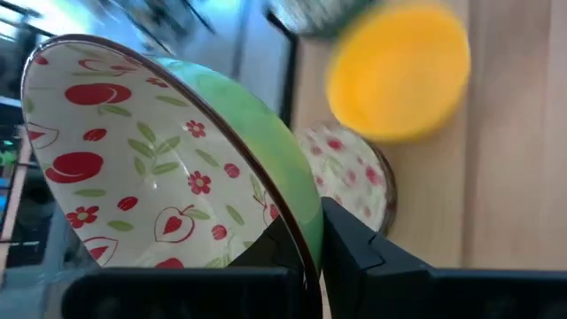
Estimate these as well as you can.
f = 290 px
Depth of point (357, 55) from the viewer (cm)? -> around 27.3cm
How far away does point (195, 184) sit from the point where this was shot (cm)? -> around 14.7cm
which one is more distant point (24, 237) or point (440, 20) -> point (24, 237)
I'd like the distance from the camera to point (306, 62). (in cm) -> around 41.6cm
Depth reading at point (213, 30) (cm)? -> around 206.1cm
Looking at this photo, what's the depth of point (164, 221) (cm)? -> around 15.0cm
